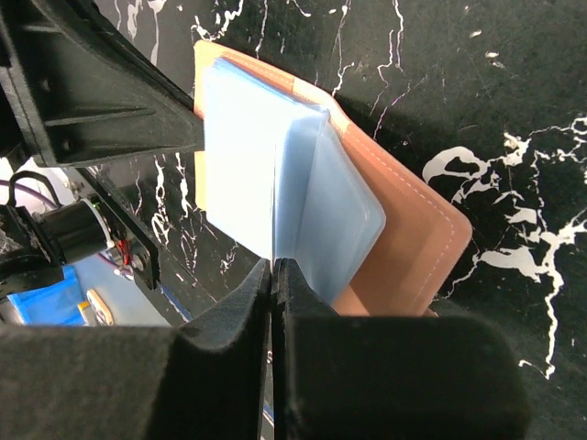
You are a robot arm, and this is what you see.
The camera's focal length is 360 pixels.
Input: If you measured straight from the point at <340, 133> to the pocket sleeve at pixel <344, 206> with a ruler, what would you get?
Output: 3.1 cm.
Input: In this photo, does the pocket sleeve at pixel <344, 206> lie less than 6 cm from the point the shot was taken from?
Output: No.
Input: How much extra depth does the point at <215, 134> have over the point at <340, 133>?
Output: 3.5 cm.
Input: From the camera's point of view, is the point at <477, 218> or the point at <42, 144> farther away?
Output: The point at <42, 144>.
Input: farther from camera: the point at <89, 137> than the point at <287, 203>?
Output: Yes.
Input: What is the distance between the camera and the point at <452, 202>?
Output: 12.9 cm.
